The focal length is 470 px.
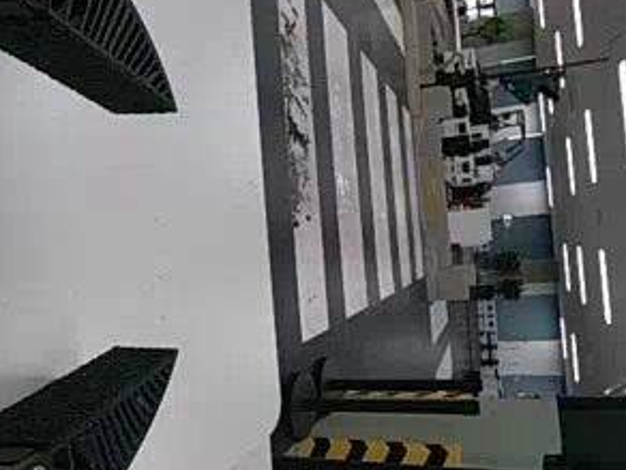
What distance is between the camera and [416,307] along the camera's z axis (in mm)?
5581

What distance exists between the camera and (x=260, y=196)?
2.044ft

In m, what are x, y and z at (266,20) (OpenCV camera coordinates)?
(-0.235, -1.109, 2.398)

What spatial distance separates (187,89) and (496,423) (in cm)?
251.2

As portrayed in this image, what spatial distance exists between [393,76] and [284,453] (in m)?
4.47

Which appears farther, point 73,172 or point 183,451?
point 183,451

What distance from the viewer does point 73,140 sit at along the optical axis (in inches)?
14.31

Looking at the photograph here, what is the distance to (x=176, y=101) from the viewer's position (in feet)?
1.58

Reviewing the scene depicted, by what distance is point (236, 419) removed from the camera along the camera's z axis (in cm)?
53.2

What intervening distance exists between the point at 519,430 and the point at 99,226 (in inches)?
98.64

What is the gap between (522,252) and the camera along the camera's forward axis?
12.60 m

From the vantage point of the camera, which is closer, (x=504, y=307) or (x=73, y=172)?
(x=73, y=172)

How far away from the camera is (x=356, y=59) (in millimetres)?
3962

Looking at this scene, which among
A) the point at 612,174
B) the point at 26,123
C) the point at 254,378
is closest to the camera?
the point at 26,123

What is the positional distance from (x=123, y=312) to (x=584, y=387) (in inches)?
464.57

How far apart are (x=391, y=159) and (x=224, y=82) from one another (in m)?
4.42

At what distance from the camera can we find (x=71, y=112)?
0.36 m

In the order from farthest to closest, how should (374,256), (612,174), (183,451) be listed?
1. (612,174)
2. (374,256)
3. (183,451)

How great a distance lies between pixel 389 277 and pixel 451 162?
5205mm

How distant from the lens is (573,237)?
10.04 m

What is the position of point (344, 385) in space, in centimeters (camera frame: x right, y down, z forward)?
(18.2, 86.1, 267.9)

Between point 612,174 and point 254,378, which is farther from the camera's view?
point 612,174

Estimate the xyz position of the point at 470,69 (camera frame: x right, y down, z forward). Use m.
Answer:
(2.990, -3.137, 8.591)
